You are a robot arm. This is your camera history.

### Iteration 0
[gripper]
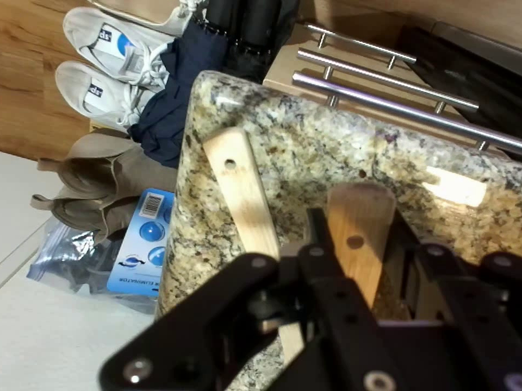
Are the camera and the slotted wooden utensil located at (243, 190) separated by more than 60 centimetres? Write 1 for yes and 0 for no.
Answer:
0
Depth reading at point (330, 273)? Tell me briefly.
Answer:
Point (330, 273) sits 11.5 centimetres from the camera.
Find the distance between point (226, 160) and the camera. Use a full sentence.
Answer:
Seen from the camera, point (226, 160) lies at a depth of 24.3 centimetres.
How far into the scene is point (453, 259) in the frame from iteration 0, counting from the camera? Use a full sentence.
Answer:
The image puts point (453, 259) in the frame from iteration 0 at a depth of 12.1 centimetres.
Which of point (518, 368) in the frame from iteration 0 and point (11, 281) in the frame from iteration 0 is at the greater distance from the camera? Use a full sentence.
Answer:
Ranking point (518, 368) in the frame from iteration 0 and point (11, 281) in the frame from iteration 0 by depth, the farther comes out as point (11, 281) in the frame from iteration 0.

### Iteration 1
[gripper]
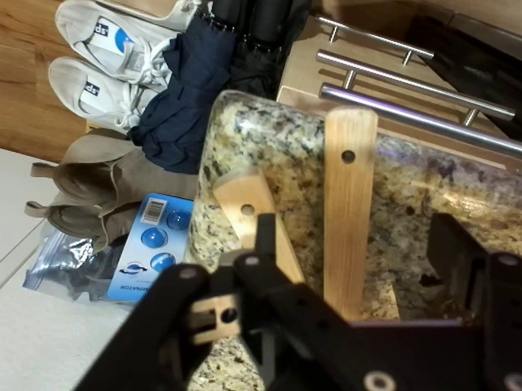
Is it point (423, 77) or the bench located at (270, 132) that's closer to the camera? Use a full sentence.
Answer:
Looking at point (423, 77) and the bench located at (270, 132), what sits nearer the lens is the bench located at (270, 132).
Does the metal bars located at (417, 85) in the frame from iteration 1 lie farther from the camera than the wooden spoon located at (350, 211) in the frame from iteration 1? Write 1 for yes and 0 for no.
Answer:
1
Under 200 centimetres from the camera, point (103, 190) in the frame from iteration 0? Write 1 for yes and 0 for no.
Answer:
1
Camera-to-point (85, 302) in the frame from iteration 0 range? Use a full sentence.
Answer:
Measured from the camera, point (85, 302) in the frame from iteration 0 is 85.5 centimetres away.
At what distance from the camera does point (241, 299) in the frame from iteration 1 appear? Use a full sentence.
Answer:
In camera coordinates, point (241, 299) in the frame from iteration 1 has a depth of 11.2 centimetres.
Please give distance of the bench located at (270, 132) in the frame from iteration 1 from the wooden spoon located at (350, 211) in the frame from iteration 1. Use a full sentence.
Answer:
The wooden spoon located at (350, 211) in the frame from iteration 1 lies at a distance from the bench located at (270, 132) in the frame from iteration 1 of about 5.8 centimetres.
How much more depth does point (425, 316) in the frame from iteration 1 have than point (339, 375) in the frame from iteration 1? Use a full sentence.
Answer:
The extra depth of point (425, 316) in the frame from iteration 1 over point (339, 375) in the frame from iteration 1 is 17.8 centimetres.
